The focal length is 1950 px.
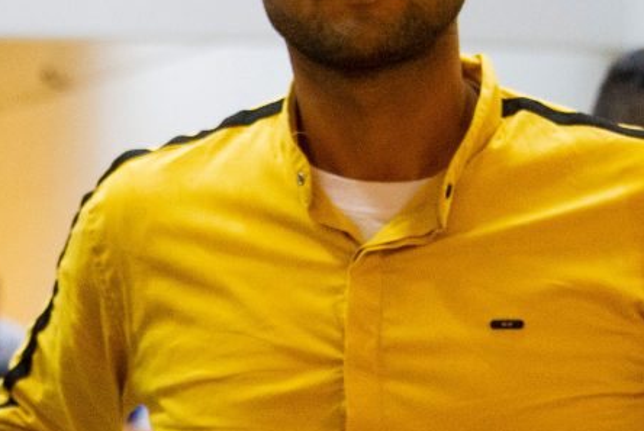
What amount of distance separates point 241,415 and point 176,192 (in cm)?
22

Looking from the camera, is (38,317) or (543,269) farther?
(38,317)

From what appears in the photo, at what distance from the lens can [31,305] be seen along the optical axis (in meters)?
15.2

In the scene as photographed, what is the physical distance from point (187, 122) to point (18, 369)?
385 inches

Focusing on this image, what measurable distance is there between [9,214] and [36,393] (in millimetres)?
14386

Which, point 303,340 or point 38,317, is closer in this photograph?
point 303,340

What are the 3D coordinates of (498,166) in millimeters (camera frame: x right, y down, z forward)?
(148, -41, 1639)

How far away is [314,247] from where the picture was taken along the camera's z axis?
1650 mm

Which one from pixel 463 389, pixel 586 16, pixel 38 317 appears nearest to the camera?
pixel 463 389

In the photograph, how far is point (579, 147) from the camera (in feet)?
5.43

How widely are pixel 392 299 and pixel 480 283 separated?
74mm

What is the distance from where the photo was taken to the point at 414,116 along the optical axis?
1.64m

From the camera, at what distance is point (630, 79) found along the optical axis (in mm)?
2821

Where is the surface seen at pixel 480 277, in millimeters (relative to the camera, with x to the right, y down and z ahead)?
(130, 51, 1606)

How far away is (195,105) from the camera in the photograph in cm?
1152

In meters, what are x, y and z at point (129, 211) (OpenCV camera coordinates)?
(-0.18, 0.00, 1.77)

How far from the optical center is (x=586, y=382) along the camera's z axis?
1.60 m

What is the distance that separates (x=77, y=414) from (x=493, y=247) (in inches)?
18.9

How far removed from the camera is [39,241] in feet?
48.3

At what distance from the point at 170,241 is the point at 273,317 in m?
0.14

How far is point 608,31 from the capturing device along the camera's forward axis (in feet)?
31.9

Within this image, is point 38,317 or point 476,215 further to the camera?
point 38,317

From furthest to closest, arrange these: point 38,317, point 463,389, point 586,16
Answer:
point 586,16
point 38,317
point 463,389
